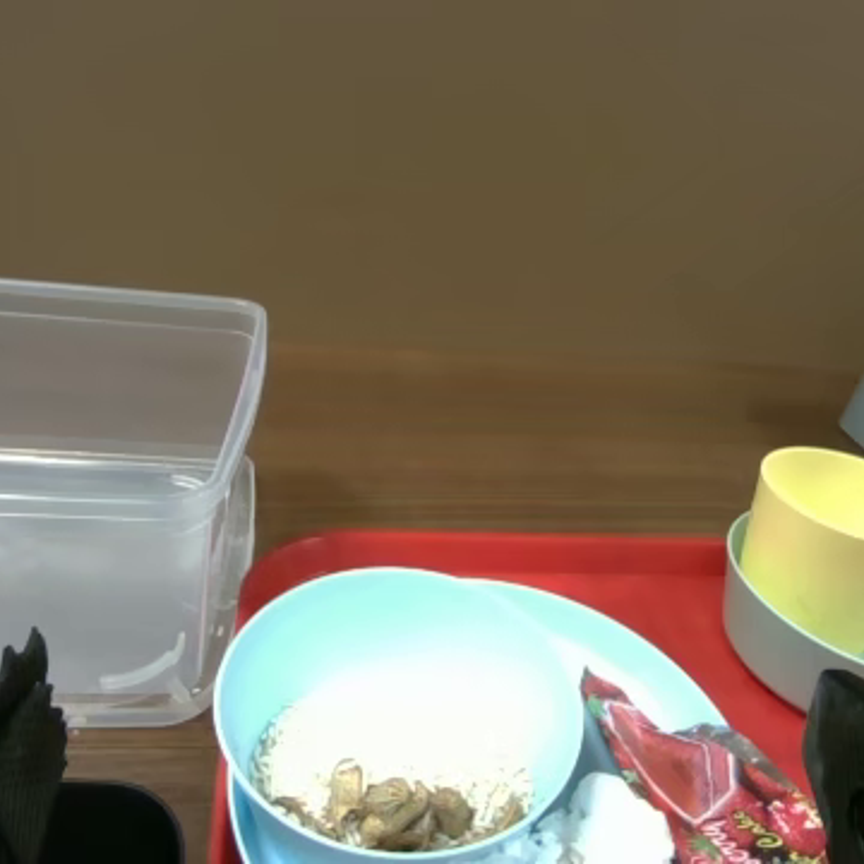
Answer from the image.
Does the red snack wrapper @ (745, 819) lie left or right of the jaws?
Right.

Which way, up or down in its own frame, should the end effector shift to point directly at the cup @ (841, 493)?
Down.

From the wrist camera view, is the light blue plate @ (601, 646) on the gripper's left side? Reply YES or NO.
NO.

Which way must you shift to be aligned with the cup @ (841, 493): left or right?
Right.

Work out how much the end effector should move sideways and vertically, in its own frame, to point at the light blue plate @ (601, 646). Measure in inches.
2.9 inches right and 6.2 inches down.

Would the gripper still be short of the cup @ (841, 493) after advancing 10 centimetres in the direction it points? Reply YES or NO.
YES.

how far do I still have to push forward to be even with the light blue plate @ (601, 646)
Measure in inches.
7.5 inches.

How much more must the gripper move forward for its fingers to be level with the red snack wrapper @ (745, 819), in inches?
4.1 inches.

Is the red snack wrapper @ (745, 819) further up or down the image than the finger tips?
Down.

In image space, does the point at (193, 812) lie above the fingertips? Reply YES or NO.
NO.

